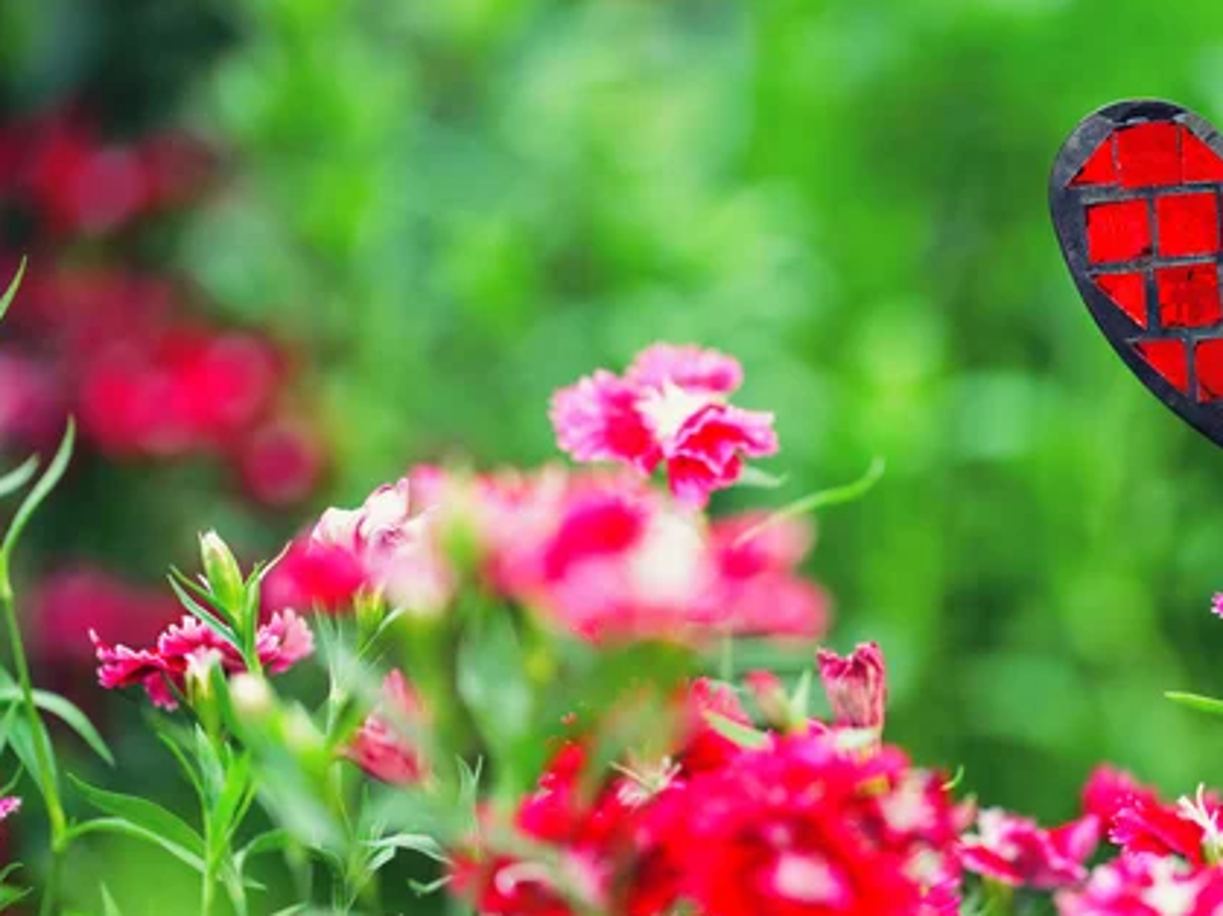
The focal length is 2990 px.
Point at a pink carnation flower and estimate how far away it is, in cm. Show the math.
Location: (666, 421)
Endpoints: (553, 406), (774, 436)
Span in the image = sqrt((774 - 553)**2 + (436 - 406)**2) = 223 px
Actual span ~ 4.0 cm
Depth = focal length * actual span / span in the image = 2990 * 4.0 / 223 = 53.6 cm
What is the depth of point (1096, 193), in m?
0.54
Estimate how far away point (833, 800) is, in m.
0.44
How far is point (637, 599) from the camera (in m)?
0.42
